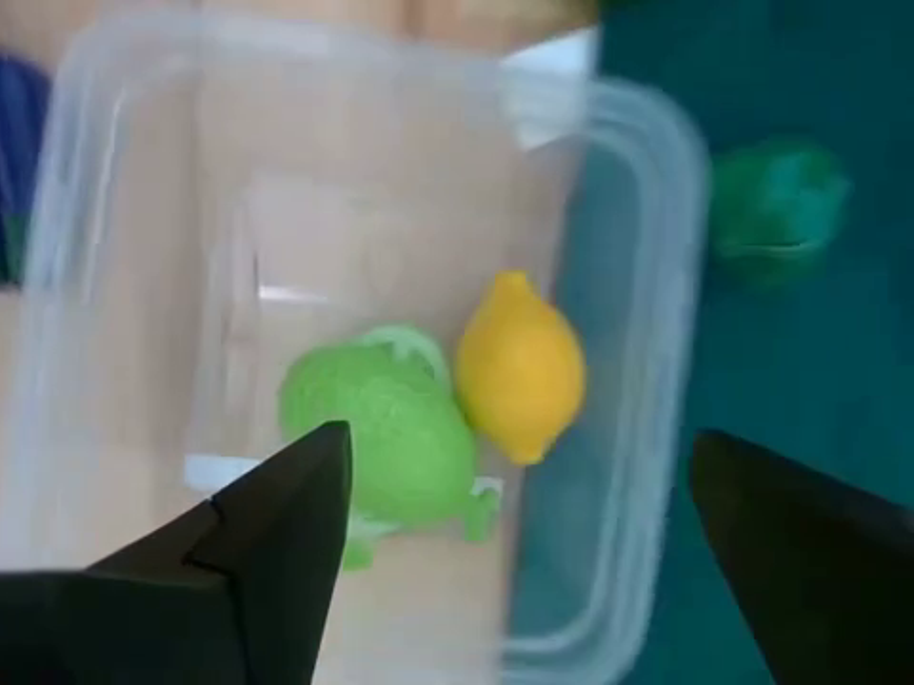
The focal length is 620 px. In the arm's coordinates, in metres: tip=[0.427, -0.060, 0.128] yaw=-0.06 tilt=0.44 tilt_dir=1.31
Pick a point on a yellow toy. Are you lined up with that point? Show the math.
Yellow toy: at (520, 368)
Spot straight below the gripper: (465, 424)
Gap right in the picture: about 0.017 m
Gap up in the picture: about 0.017 m
Picture right, in the arm's axes = (cos(yaw), sin(yaw)) = (cos(-0.06), sin(-0.06)) = (0.998, -0.060)
Picture up, in the arm's axes = (-sin(yaw), cos(yaw)) = (0.060, 0.998)
Move = gap right * picture right + gap up * picture up = 0.017 * (0.998, -0.060) + 0.017 * (0.060, 0.998) = (0.018, 0.016) m
Target = tip + move = (0.427, -0.060) + (0.018, 0.016) = (0.445, -0.044) m
Length of the move = sqrt(0.018^2 + 0.016^2) = 0.024 m
Lined up (within 0.02 m)? 0.024 >= 0.02, so no
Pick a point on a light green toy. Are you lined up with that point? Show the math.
Light green toy: at (379, 448)
Spot straight below the gripper: (465, 424)
Gap right in the picture: about -0.026 m
Gap up in the picture: about -0.007 m
Picture right, in the arm's axes = (cos(yaw), sin(yaw)) = (cos(-0.06), sin(-0.06)) = (0.998, -0.060)
Picture up, in the arm's axes = (-sin(yaw), cos(yaw)) = (0.060, 0.998)
Move = gap right * picture right + gap up * picture up = -0.026 * (0.998, -0.060) + (-0.007) * (0.060, 0.998) = (-0.026, -0.005) m
Target = tip + move = (0.427, -0.060) + (-0.026, -0.005) = (0.401, -0.065) m
Length of the move = sqrt((-0.026)^2 + (-0.005)^2) = 0.026 m
Lined up (within 0.02 m)? 0.026 >= 0.02, so no
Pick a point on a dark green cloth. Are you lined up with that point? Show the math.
Dark green cloth: at (846, 381)
Spot straight below the gripper: (465, 424)
Gap right in the picture: about 0.156 m
Gap up in the picture: about 0.015 m
Picture right, in the arm's axes = (cos(yaw), sin(yaw)) = (cos(-0.06), sin(-0.06)) = (0.998, -0.060)
Picture up, in the arm's axes = (-sin(yaw), cos(yaw)) = (0.060, 0.998)
Move = gap right * picture right + gap up * picture up = 0.156 * (0.998, -0.060) + 0.015 * (0.060, 0.998) = (0.157, 0.006) m
Target = tip + move = (0.427, -0.060) + (0.157, 0.006) = (0.584, -0.054) m
Length of the move = sqrt(0.157^2 + 0.006^2) = 0.157 m
Lined up (within 0.02 m)? 0.157 >= 0.02, so no
